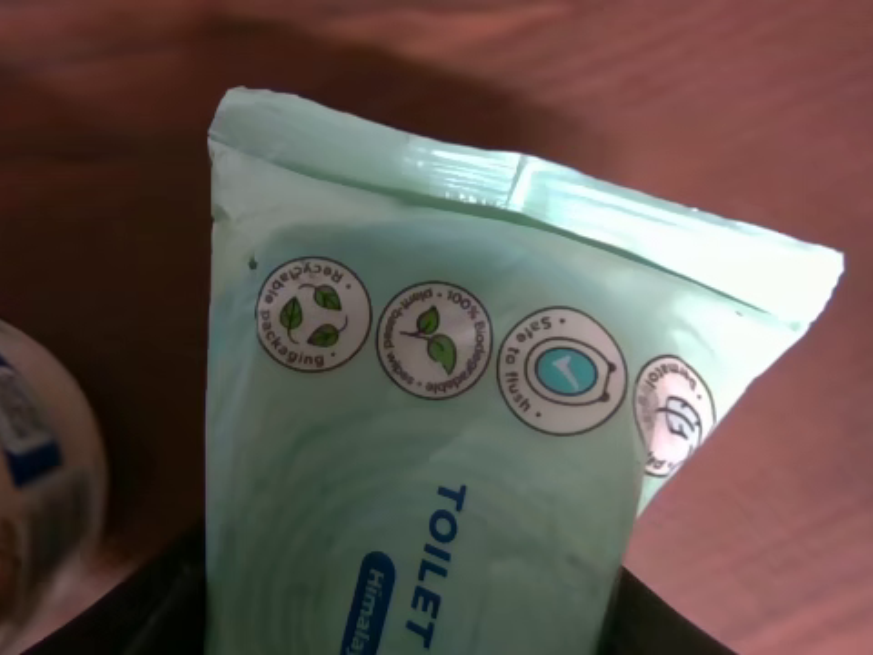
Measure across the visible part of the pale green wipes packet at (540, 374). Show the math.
Actual size ≈ 6.9 cm
Opposite edges: (209, 371), (753, 376)
Size in pixels = √((753 − 209)² + (376 − 371)²) = 544 px
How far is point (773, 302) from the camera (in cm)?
7.8
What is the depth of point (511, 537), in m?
0.063
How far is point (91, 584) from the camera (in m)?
0.113
